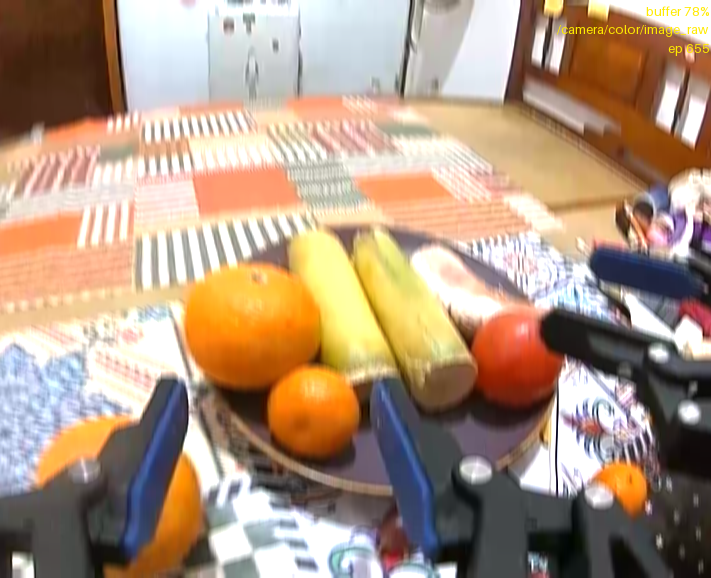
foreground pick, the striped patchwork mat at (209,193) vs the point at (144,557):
the point at (144,557)
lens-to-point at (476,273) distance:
0.285 m
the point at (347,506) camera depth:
0.178 m
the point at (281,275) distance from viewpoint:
0.198 m
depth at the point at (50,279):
0.518 m
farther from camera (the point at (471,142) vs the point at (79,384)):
the point at (471,142)
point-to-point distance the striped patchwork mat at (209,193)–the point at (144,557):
0.708 m
